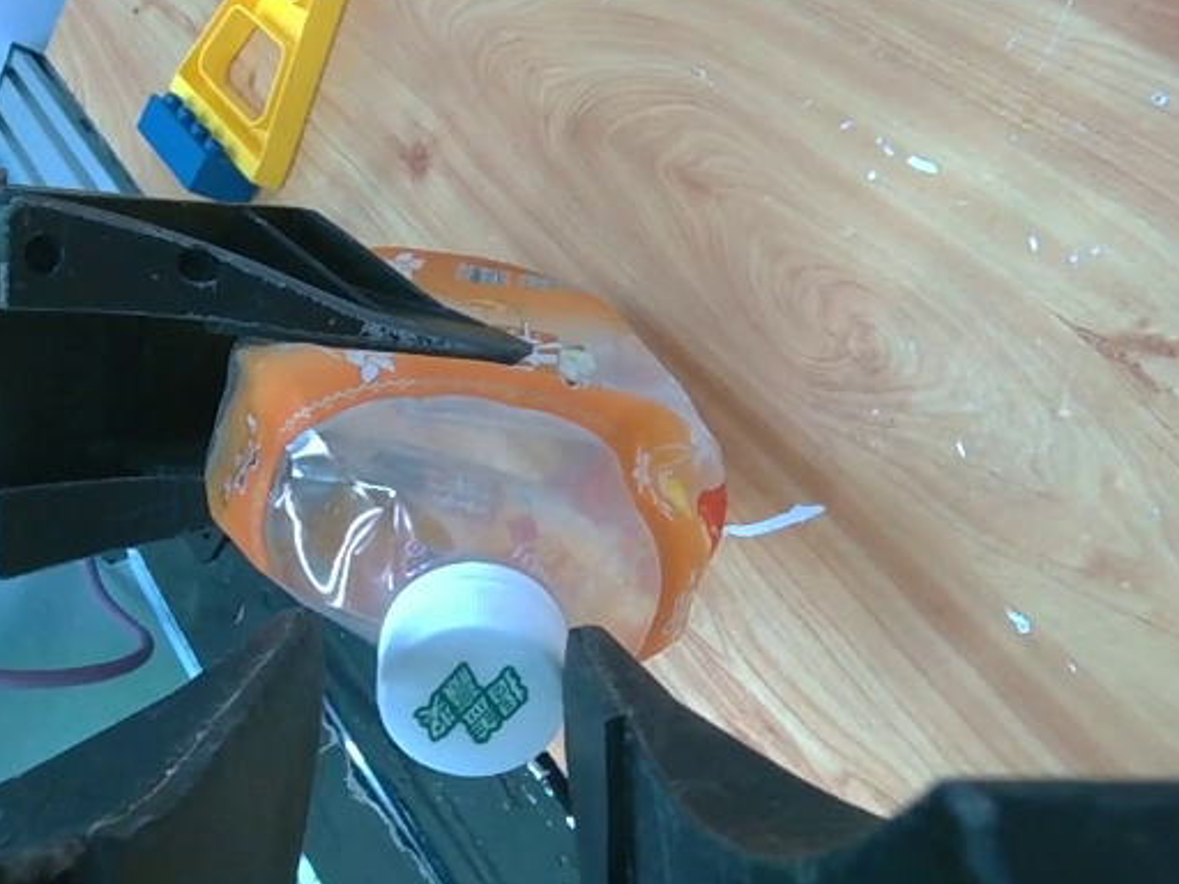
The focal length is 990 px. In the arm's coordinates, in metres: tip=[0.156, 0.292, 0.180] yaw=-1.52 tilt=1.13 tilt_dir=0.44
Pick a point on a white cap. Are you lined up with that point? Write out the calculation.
White cap: pixel (470, 629)
Where the gripper would land if lowered vertically: (438, 634)
Error right in the picture ≈ 0.006 m
Error up in the picture ≈ 0.001 m
Picture right, in the arm's axes = (cos(yaw), sin(yaw)) = (cos(-1.52), sin(-1.52)) = (0.051, -0.999)
Picture up, in the arm's axes = (-sin(yaw), cos(yaw)) = (0.999, 0.051)
Move = error right · picture right + error up · picture up = 0.006 · (0.051, -0.999) + 0.001 · (0.999, 0.051) = (0.001, -0.006) m
New position = tip + move = (0.156, 0.292) + (0.001, -0.006) = (0.157, 0.286) m
Length of the move = √(0.001² + (-0.006)²) = 0.006 m
Lined up (within 0.02 m)? 0.006 < 0.02, so yes
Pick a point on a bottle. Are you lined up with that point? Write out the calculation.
Bottle: pixel (477, 503)
Where the gripper would land if lowered vertically: (438, 634)
Error right in the picture ≈ -0.010 m (measured in the arm's xy plane; from this camera angle, the point appears right of the landing spot)
Error up in the picture ≈ 0.023 m
Picture right, in the arm's axes = (cos(yaw), sin(yaw)) = (cos(-1.52), sin(-1.52)) = (0.051, -0.999)
Picture up, in the arm's axes = (-sin(yaw), cos(yaw)) = (0.999, 0.051)
Move = error right · picture right + error up · picture up = -0.010 · (0.051, -0.999) + 0.023 · (0.999, 0.051) = (0.022, 0.011) m
New position = tip + move = (0.156, 0.292) + (0.022, 0.011) = (0.178, 0.303) m
Length of the move = √(0.022² + 0.011²) = 0.025 m
Lined up (within 0.02 m)? 0.025 ≥ 0.02, so no
